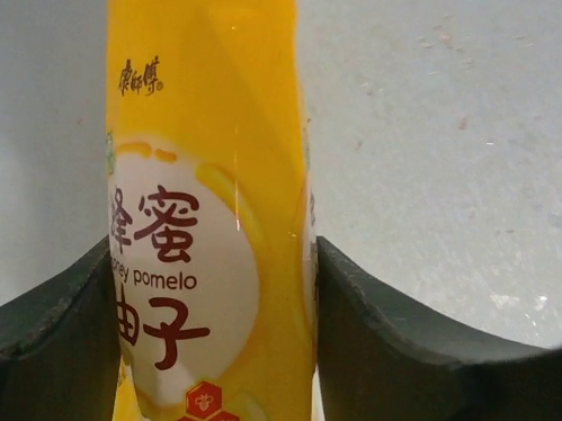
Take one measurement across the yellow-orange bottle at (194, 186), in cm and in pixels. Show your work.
Actual span ≈ 4.7 cm
Opposite edges: (110, 188), (309, 185)
Span in the image = √((309 − 110)² + (188 − 185)²) = 199 px
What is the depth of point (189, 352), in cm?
10.6
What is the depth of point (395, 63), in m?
0.157
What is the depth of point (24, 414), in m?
0.069
